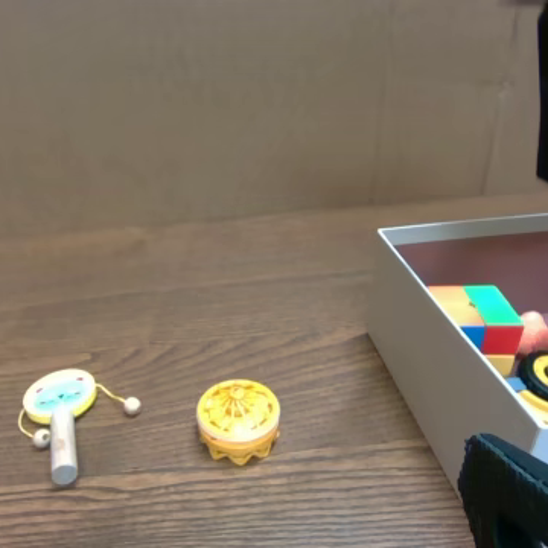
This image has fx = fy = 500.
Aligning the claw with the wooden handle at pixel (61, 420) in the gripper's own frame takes 10.3 centimeters left and 14.9 centimeters down.
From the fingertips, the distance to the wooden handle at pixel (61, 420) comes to 24.9 centimeters.
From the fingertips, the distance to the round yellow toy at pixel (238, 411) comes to 21.6 centimeters.
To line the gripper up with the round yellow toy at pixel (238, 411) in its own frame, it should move 1.0 centimeters right and 13.7 centimeters down.
